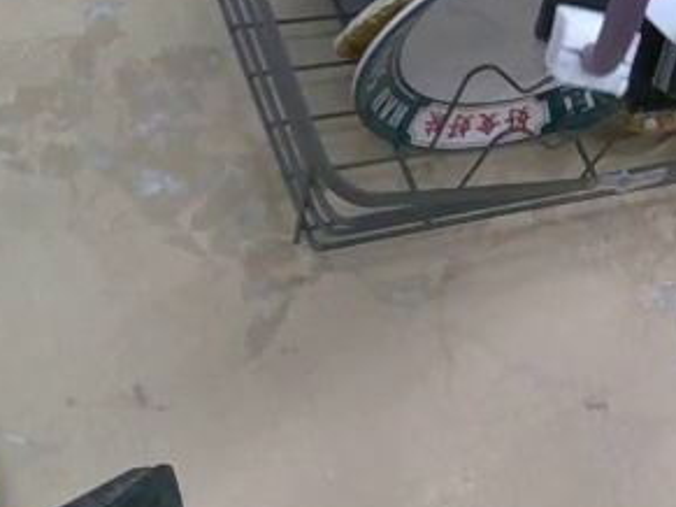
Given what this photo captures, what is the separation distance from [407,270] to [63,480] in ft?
0.633

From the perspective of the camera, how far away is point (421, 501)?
466mm

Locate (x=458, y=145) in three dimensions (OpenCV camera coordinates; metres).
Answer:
(0.068, -0.058, 0.548)

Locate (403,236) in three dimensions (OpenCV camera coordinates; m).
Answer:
(0.036, -0.009, 0.523)

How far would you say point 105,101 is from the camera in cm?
52.1

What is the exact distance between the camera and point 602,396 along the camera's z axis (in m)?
0.516

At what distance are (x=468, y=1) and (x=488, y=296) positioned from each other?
15.6 cm

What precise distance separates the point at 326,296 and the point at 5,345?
145 millimetres

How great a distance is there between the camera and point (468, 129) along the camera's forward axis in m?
0.540

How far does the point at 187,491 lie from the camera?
44.4 centimetres

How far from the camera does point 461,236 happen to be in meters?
0.539

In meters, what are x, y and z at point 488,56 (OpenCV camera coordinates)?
(0.076, -0.096, 0.493)

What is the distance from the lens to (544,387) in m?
0.510

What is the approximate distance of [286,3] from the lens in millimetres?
574

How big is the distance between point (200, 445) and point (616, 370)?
0.731 ft

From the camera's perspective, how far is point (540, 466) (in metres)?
0.489

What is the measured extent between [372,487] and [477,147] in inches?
8.03
